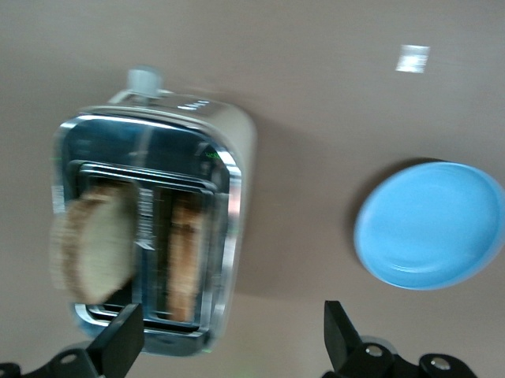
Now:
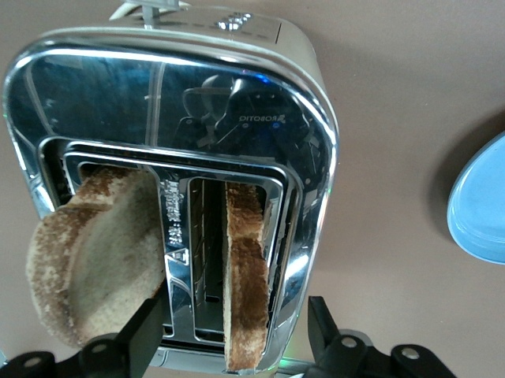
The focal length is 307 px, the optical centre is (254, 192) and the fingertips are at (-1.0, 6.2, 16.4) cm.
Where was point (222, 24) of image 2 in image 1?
[181, 107]
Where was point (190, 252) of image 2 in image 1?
[154, 237]
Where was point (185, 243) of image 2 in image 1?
[151, 231]
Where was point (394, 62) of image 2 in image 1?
[310, 134]
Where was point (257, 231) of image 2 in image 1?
[192, 221]
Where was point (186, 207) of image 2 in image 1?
[153, 207]
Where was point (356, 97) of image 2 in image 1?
[287, 157]
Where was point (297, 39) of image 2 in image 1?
[235, 118]
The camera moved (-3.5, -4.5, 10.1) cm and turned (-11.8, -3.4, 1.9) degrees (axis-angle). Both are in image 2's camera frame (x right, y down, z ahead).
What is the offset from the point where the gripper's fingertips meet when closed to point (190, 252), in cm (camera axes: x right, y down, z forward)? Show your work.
Same point in image 1: (154, 237)
Lens distortion: small
Corrected for the turn = (154, 237) rotated by (11.8, 3.4, -1.9) degrees = (175, 176)
Shift in y = 176 − 252 = -76 px
Pixels from centre = 176 − 192 = -16 px
Depth = (focal length × move down − pixels from centre × move ahead) ÷ shift = (307 × (-4.5) − (-16) × 10.1) ÷ (-76) = (-1381.5 − (-161.6)) ÷ (-76) = -1219.9 ÷ (-76) = 16.1 cm
Right of the camera = (x − centre x) × depth ÷ focal length = (190 − 254) × 16.1 ÷ 307 = -3.4 cm
Down from the camera = (y − centre y) × depth ÷ focal length = (252 − 192) × 16.1 ÷ 307 = 3.1 cm
Offset = (right, down, depth) − fingertips = (-3.4, 3.1, 16.1) − (-1.0, 6.2, 16.4) = (-2.4, -3.1, -0.3) cm
Between the fingers? no
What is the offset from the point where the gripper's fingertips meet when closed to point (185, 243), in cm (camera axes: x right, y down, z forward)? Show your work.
Same point in image 1: (151, 231)
Lens distortion: small
Corrected for the turn = (151, 231) rotated by (11.8, 3.4, -1.9) degrees = (172, 170)
Shift in y = 170 − 243 = -73 px
Pixels from centre = 170 − 192 = -22 px
Depth = (focal length × move down − pixels from centre × move ahead) ÷ shift = (307 × (-4.5) − (-22) × 10.1) ÷ (-73) = (-1381.5 − (-222.2)) ÷ (-73) = -1159.3 ÷ (-73) = 15.9 cm
Right of the camera = (x − centre x) × depth ÷ focal length = (185 − 254) × 15.9 ÷ 307 = -3.6 cm
Down from the camera = (y − centre y) × depth ÷ focal length = (243 − 192) × 15.9 ÷ 307 = 2.6 cm
Offset = (right, down, depth) − fingertips = (-3.6, 2.6, 15.9) − (-1.0, 6.2, 16.4) = (-2.6, -3.6, -0.5) cm
Between the fingers? no
